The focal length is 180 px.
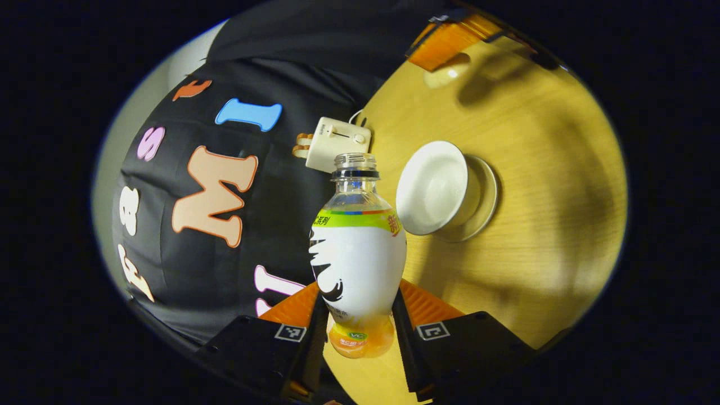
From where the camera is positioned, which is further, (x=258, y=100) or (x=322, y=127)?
(x=258, y=100)

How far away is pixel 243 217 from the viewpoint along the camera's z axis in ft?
1.87

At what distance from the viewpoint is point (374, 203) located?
101mm

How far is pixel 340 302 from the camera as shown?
91mm

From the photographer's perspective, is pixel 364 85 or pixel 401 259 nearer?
pixel 401 259

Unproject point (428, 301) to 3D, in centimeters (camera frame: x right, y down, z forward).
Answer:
(4.4, 7.1, 9.5)

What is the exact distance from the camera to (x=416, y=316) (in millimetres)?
81

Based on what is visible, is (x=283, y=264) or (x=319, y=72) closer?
(x=283, y=264)

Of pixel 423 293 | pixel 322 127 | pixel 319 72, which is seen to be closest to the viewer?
pixel 423 293

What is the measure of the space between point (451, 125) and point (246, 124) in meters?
0.78

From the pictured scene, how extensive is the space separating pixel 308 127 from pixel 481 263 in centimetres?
81.5

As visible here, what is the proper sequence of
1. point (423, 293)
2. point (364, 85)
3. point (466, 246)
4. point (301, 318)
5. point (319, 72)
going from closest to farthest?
point (301, 318)
point (423, 293)
point (466, 246)
point (319, 72)
point (364, 85)

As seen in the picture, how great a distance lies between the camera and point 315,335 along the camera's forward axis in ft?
0.23

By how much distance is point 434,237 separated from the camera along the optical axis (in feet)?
0.72

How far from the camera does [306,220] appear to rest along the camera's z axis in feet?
2.26

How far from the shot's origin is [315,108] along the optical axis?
0.73m

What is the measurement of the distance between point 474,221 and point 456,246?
45 millimetres

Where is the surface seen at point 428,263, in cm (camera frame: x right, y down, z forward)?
(8.9, 8.7, 21.3)

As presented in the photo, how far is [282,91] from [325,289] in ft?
3.15

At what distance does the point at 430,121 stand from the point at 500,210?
233 millimetres

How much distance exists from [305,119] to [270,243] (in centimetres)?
62.4

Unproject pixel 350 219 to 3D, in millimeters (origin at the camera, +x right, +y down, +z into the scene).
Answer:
(-5, 8, 91)

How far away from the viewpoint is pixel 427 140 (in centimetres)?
28.7
